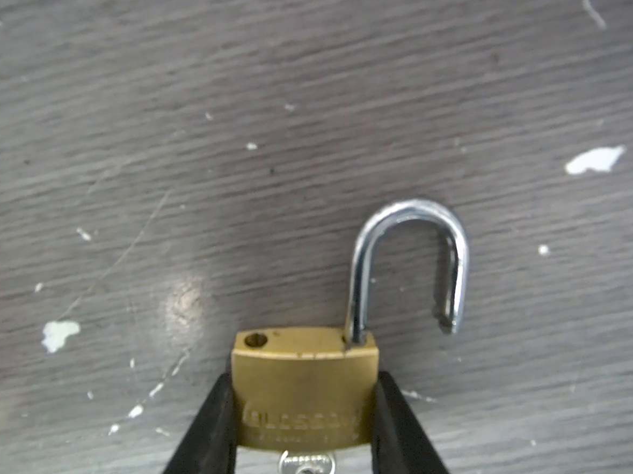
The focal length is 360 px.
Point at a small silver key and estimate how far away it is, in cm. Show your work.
Position in the image: (306, 467)
Edges: (279, 471), (334, 473)
Span in the image = sqrt((334 - 279)**2 + (473 - 471)**2) = 55 px
Real span ~ 1.6 cm
Depth = focal length * real span / span in the image = 360 * 1.6 / 55 = 10.5 cm
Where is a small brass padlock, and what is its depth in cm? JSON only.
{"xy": [306, 395], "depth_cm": 8.5}
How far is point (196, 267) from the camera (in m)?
0.088
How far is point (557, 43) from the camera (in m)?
0.077
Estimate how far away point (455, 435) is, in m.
0.102
